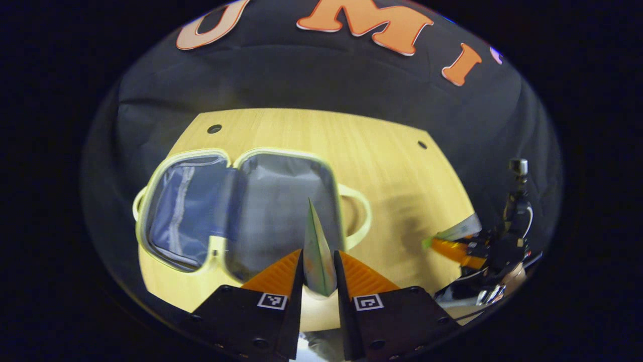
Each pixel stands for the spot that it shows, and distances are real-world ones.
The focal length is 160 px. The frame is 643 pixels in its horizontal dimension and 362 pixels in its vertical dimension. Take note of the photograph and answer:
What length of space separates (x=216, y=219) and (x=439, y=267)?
560 mm

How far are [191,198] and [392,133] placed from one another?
2.451 feet

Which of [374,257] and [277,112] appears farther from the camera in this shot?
[277,112]

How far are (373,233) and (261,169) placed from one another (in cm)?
32.6

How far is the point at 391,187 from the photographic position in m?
0.450

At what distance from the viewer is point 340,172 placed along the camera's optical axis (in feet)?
1.461

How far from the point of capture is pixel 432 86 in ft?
1.349

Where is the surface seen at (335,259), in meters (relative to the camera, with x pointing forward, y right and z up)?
(0.122, 0.012, -0.072)

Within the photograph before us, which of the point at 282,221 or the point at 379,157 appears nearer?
the point at 282,221

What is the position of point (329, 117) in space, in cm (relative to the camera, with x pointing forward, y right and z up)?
(58.0, 3.4, 29.7)

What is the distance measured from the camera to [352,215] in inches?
15.01

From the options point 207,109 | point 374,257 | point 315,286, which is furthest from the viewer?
point 207,109

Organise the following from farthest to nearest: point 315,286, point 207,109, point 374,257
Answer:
point 207,109 > point 374,257 > point 315,286

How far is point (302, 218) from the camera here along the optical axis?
34.4 cm

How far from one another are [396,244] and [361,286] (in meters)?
0.331

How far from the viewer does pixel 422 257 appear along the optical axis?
33.1cm

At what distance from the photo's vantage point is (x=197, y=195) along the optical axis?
28.1cm

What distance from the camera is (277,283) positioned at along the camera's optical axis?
3.24 inches

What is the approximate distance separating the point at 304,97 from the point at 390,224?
1.762 ft

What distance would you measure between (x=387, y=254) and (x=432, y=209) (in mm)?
256

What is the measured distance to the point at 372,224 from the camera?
37.1cm

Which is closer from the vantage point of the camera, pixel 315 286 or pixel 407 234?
pixel 315 286

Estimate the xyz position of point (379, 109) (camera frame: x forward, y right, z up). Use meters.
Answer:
(0.571, 0.241, 0.356)
